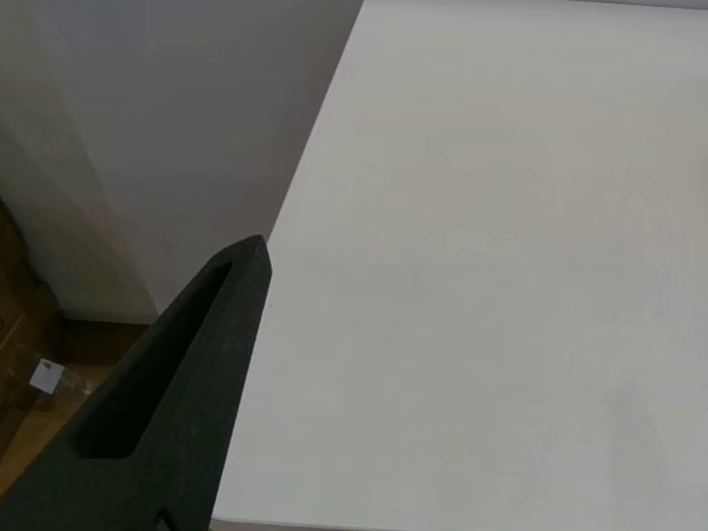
- camera to point <86, 248> distance pls
Tell me briefly.
- Measured from the camera, point <86, 248> is 1.10 m away.
- Judge whether point <416, 329> lies more than 0.2 m away from the camera. (yes/no)
- yes
- If you measured from the camera, would point <335, 23> or point <20, 380> be closer? Tell me briefly.
- Depth-wise, of point <335, 23> and point <20, 380>, the nearer is point <335, 23>.
- How far does point <81, 325> lie from the point of view of this shot? Tell me briefly.
- In this image, the depth of point <81, 325> is roughly 1.28 m.
- how far away is point <41, 412> from the camera in this shot
Tell me briefly.
- The range from the camera to point <41, 412> is 1.18 m.
